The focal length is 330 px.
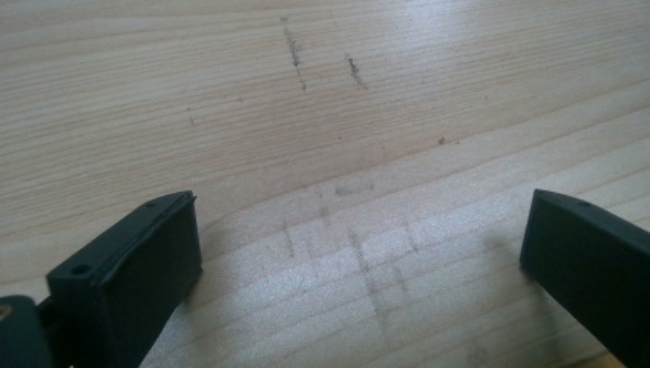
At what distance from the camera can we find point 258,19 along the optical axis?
14.4 centimetres

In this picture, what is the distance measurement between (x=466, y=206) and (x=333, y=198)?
1.68 inches

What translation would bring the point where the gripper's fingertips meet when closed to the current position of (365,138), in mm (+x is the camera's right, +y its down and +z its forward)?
(4, -23, 4)

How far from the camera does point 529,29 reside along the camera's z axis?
5.53 inches

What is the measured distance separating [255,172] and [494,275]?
0.080m

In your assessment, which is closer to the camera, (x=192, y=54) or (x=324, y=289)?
(x=324, y=289)

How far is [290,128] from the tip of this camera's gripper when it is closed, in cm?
3.6

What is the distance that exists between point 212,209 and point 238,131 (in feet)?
0.099

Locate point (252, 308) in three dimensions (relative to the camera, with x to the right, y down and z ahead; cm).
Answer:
(-2.1, 3.5, 9.3)

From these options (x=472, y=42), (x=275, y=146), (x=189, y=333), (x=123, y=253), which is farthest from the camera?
(x=472, y=42)

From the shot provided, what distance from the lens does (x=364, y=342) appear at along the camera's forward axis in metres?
0.089

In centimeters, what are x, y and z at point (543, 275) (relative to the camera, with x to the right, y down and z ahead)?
(5.3, 2.2, 8.0)

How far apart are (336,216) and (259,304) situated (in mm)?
34

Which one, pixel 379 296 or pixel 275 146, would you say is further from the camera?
pixel 275 146

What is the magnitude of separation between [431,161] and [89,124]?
0.404ft

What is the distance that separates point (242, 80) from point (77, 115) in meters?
0.062

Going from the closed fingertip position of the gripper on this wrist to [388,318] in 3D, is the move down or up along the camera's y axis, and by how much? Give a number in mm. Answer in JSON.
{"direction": "down", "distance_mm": 29}

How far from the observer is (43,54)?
13.6 centimetres

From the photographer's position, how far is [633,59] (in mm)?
133

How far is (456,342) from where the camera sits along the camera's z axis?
0.088 meters

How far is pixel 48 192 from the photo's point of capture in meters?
0.109

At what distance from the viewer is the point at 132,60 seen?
134mm

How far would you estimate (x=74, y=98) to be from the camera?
12.5 centimetres

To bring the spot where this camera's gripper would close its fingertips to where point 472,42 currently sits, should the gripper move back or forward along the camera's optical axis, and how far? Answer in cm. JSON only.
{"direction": "forward", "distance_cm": 2.4}

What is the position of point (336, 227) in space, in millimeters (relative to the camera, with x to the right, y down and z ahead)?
(3, 13, 103)

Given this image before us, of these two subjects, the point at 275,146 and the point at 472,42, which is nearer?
the point at 275,146

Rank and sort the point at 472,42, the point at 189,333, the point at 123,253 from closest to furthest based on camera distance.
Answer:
the point at 123,253 < the point at 189,333 < the point at 472,42
